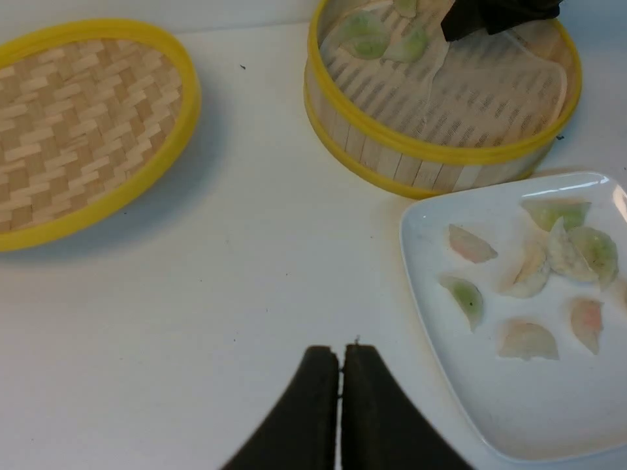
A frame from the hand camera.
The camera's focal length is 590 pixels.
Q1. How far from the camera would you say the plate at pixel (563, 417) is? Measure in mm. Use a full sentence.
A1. The plate at pixel (563, 417) appears at a camera distance of 450 mm.

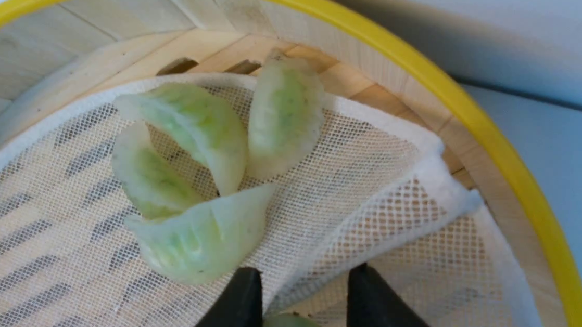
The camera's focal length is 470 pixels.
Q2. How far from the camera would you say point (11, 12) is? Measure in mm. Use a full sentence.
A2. Point (11, 12) appears at a camera distance of 156 mm.

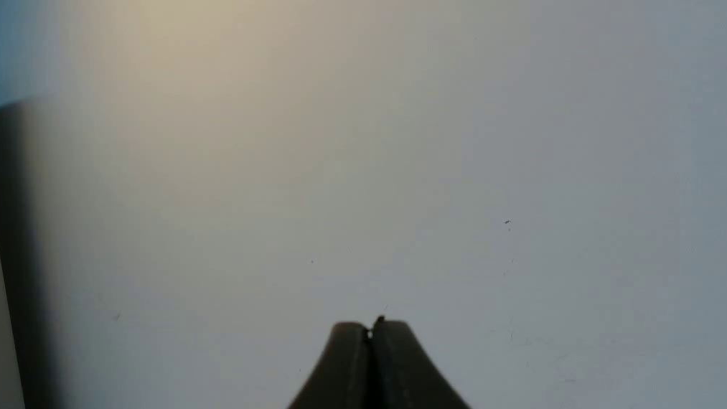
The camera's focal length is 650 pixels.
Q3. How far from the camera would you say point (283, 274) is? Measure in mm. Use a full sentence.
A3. Point (283, 274) appears at a camera distance of 835 mm.

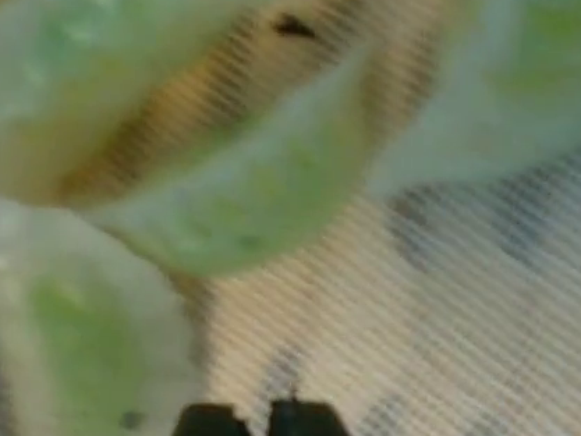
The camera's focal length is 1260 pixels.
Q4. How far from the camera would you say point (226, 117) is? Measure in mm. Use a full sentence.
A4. Point (226, 117) appears at a camera distance of 164 mm.

